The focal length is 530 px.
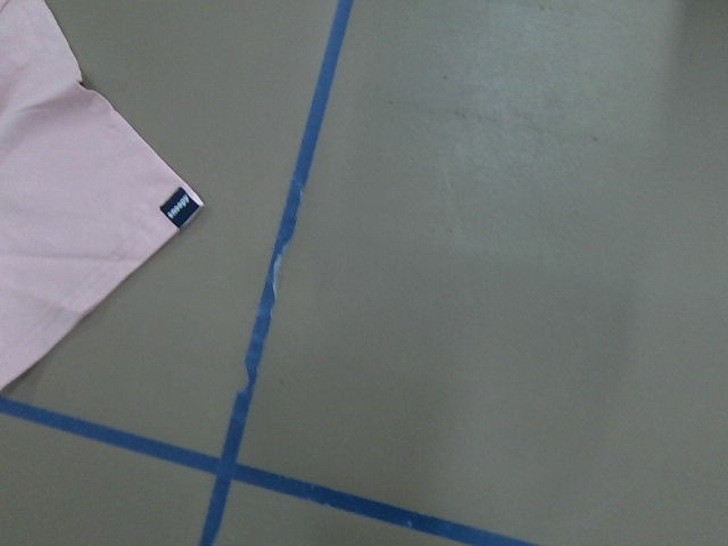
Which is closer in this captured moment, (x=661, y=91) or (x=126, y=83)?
(x=661, y=91)

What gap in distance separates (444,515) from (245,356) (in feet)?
0.49

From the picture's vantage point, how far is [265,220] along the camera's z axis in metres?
0.34

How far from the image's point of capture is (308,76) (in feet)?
1.14

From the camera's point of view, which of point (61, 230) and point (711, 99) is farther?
point (61, 230)

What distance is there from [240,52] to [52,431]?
0.900 feet

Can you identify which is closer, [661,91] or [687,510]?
[687,510]

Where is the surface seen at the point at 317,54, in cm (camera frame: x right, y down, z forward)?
(-3.2, -14.4, 34.9)

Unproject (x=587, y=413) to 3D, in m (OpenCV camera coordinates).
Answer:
(0.128, 0.082, 0.302)

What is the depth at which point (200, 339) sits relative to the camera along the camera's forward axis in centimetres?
33.1

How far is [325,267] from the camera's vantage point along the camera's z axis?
32.9cm

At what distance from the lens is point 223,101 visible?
1.153 feet

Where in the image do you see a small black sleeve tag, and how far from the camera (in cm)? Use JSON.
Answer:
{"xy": [175, 213], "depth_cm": 34.4}

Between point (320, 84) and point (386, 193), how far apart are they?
87mm

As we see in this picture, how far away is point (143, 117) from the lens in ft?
1.17

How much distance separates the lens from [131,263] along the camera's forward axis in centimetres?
34.3

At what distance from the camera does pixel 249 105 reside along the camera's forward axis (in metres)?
0.35

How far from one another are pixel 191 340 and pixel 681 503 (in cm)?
30.1
